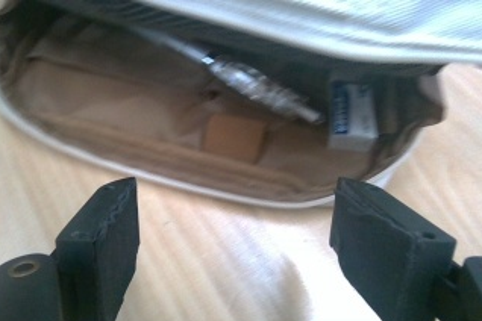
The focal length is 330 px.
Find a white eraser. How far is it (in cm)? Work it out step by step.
Position in the image: (349, 114)
Opposite edges: (331, 115), (375, 116)
Apparent size = sqrt((375 - 331)**2 + (116 - 115)**2) = 44 px
Actual size ~ 1.9 cm
Distance = focal length * actual size / apparent size = 330 * 1.9 / 44 = 14.2 cm
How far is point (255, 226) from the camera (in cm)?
14.8
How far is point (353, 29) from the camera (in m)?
0.101
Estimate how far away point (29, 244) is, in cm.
14.9
